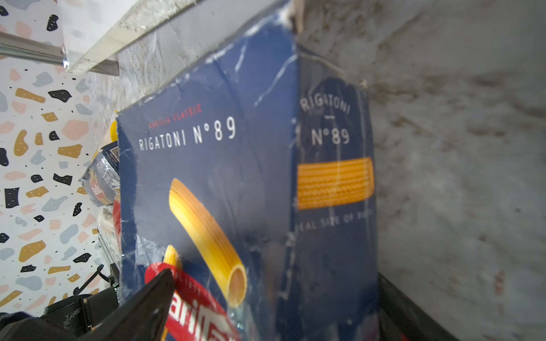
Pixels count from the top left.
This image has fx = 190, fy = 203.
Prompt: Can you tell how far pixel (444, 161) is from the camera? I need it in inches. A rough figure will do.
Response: approx. 3 inches

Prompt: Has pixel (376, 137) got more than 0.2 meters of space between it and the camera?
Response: no

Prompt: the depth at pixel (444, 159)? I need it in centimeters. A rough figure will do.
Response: approx. 8 centimeters

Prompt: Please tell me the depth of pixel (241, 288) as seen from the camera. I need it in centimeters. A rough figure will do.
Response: approx. 7 centimeters

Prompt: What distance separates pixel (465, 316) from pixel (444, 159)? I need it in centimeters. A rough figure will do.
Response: approx. 6 centimeters

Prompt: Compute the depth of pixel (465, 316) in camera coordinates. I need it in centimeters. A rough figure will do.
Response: approx. 8 centimeters

